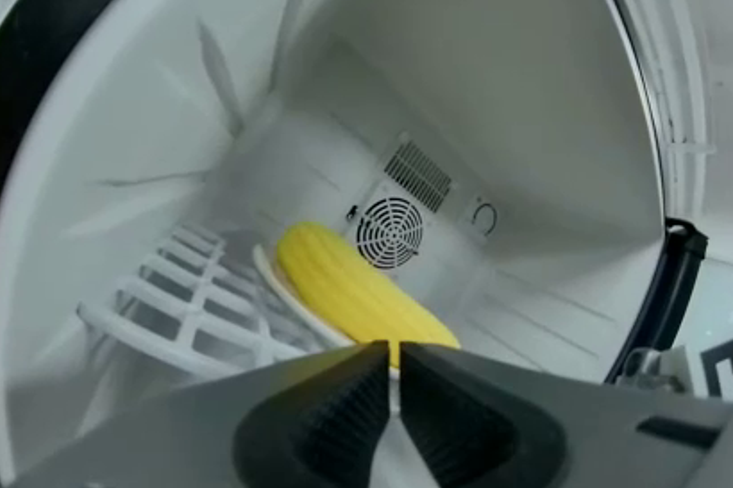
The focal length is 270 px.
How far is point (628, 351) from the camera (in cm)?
20.9
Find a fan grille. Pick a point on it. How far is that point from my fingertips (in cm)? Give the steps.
Where the fingertips would meet: at (416, 335), depth ≈ 11.0 cm
Fan grille: at (388, 235), depth ≈ 29.6 cm
Ahead = object depth − fingertip depth = 29.6 − 11.0 = 18.6 cm
Right of the fingertips ≈ -1.9 cm
Down from the fingertips ≈ -2.8 cm
Straight-line distance = √(ahead² + right² + down²) = √(18.6² + (-1.9)² + (-2.8)²) = 18.9 cm
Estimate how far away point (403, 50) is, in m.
0.22
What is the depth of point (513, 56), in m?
0.17
